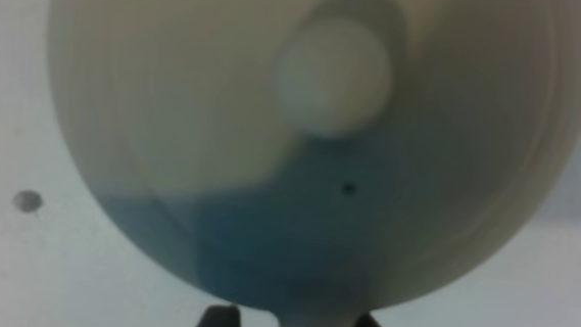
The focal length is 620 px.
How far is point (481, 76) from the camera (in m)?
0.15
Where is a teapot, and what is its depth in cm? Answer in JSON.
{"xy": [234, 81], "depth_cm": 14.9}
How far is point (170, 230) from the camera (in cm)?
16.2
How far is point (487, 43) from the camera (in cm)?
14.5
